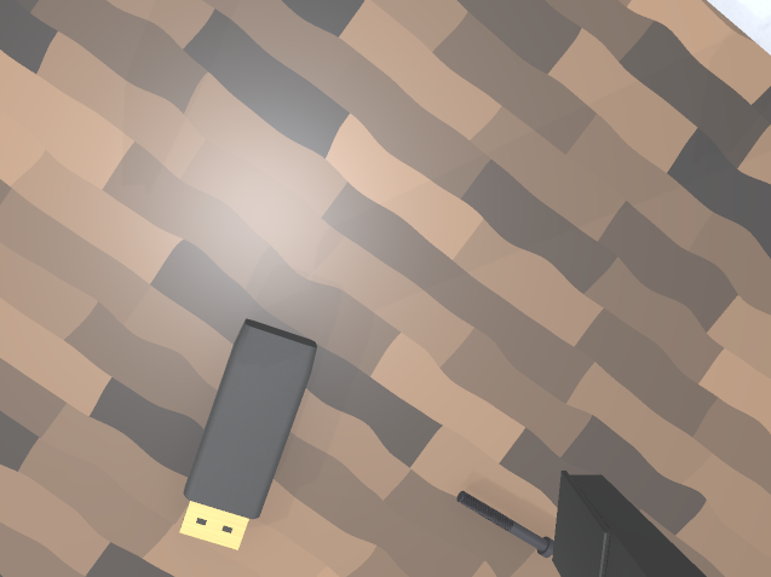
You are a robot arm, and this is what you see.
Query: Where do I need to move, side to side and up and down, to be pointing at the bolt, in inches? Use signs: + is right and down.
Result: (2.3, 1.0)
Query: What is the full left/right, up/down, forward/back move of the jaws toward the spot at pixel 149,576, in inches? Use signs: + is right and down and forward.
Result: (-1.0, 1.5, 1.5)
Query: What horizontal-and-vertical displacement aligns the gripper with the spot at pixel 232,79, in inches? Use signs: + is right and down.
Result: (-0.2, -2.9)
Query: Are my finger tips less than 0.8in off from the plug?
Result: no
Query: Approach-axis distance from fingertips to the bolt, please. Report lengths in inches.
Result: 1.5
